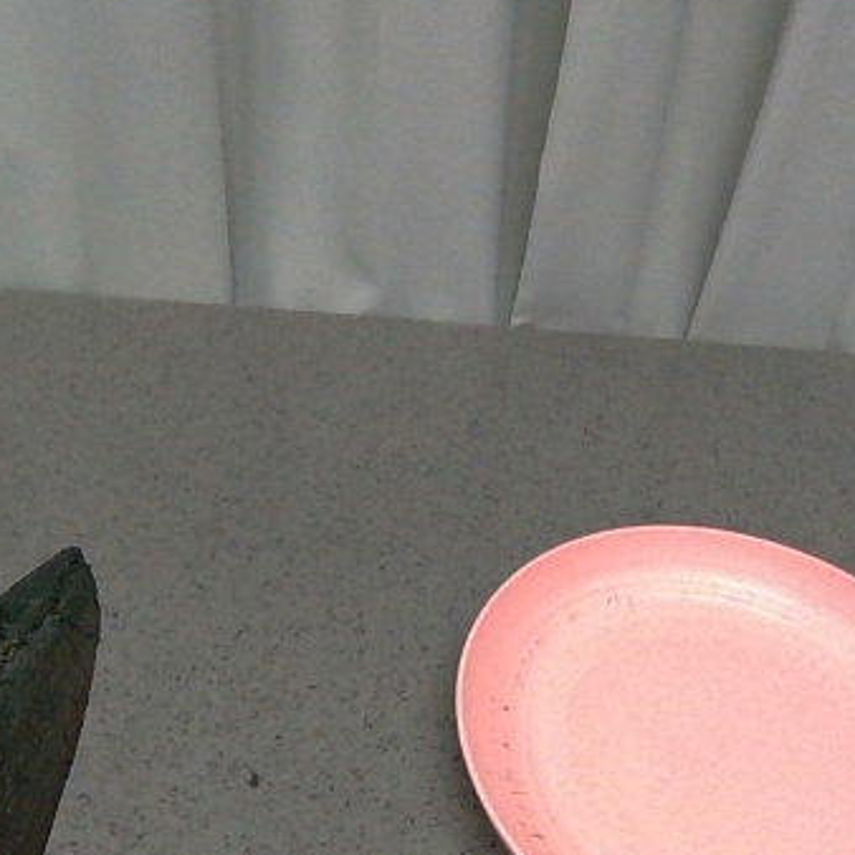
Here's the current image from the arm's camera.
**Question:** How distant is the plate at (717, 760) from the gripper fingertips? (Unit: centimeters)
**Answer:** 35.7 cm

